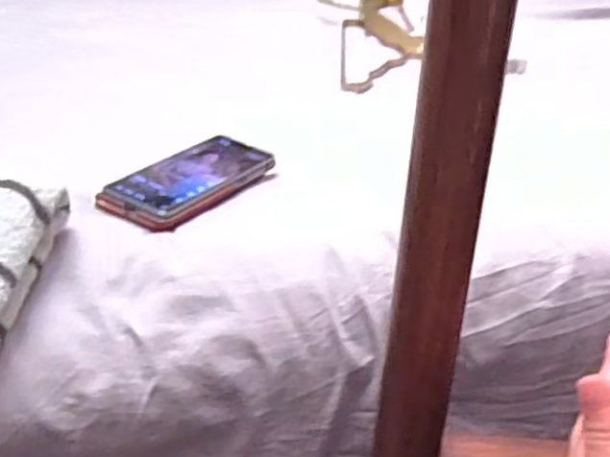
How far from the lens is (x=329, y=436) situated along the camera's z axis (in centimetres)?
51.2

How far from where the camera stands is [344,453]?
51.5 centimetres

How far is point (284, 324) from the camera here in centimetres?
50.8

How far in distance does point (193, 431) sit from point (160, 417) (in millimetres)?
28

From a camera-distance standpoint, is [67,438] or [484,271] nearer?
[67,438]

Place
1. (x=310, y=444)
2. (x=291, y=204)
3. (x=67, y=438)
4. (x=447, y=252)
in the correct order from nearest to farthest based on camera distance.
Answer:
(x=447, y=252), (x=67, y=438), (x=310, y=444), (x=291, y=204)

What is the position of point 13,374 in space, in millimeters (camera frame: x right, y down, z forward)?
(-187, 94, 445)

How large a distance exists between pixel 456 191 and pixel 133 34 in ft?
2.852

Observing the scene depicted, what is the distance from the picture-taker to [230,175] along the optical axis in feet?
2.048

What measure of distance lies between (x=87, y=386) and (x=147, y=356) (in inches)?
1.71

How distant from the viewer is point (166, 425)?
47.5 cm

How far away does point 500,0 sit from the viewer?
0.888ft

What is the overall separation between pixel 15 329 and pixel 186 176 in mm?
211

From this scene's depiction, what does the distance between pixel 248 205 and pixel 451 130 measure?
0.340m

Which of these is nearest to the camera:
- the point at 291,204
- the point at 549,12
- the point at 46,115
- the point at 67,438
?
the point at 67,438

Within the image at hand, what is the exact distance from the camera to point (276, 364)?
19.66 inches

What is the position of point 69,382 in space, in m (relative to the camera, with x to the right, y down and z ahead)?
(-0.154, 0.101, 0.454)

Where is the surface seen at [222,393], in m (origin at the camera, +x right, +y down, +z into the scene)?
(-0.058, 0.116, 0.487)

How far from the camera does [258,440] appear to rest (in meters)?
0.500

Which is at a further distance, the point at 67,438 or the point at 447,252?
the point at 67,438

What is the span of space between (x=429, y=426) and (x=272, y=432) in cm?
16.3

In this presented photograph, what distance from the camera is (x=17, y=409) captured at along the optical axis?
438mm

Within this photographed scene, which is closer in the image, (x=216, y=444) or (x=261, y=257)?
(x=216, y=444)
